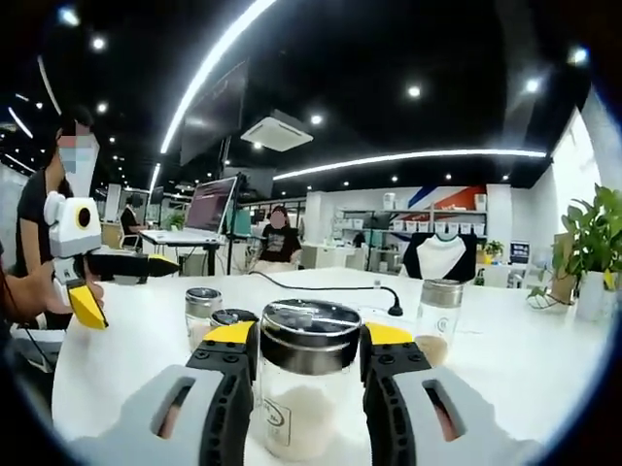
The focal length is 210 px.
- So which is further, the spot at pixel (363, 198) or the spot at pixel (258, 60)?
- The spot at pixel (363, 198).
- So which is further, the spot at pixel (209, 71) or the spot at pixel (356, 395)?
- The spot at pixel (209, 71).
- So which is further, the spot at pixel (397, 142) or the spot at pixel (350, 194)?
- The spot at pixel (350, 194).
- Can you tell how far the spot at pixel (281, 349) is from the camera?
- 0.08 metres.
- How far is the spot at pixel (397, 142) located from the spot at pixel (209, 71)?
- 3.47 metres.
